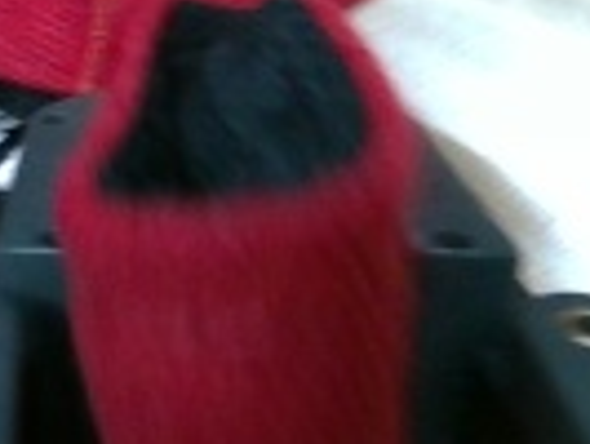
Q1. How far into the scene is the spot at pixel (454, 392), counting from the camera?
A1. 8.8cm.

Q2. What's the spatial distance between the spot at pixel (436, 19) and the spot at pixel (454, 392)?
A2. 17.4cm.

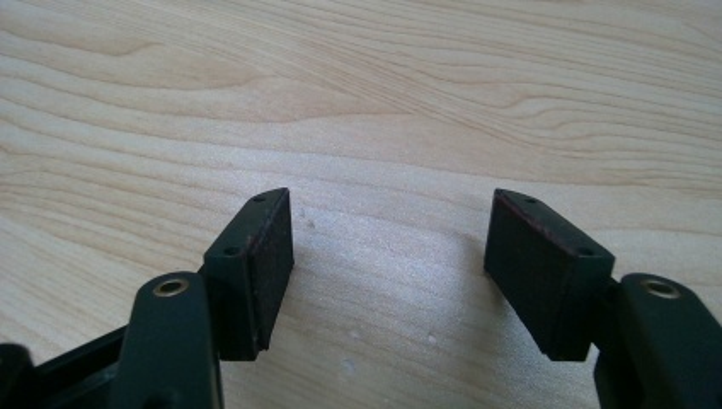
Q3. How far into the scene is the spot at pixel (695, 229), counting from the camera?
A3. 11.7cm.

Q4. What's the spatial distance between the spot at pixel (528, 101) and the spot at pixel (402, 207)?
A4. 6.9cm.

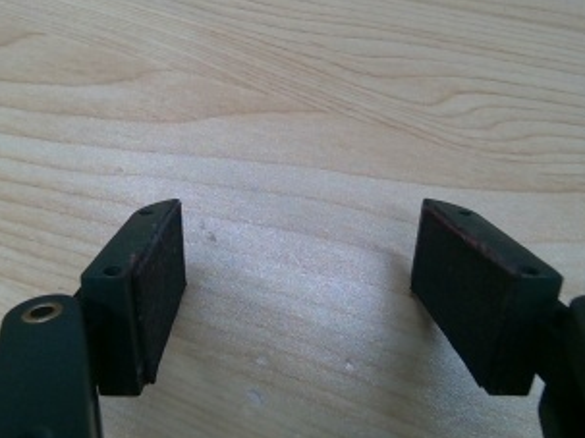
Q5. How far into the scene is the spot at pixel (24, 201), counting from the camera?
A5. 11.5cm.

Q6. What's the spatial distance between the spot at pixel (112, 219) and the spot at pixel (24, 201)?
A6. 2.7cm.

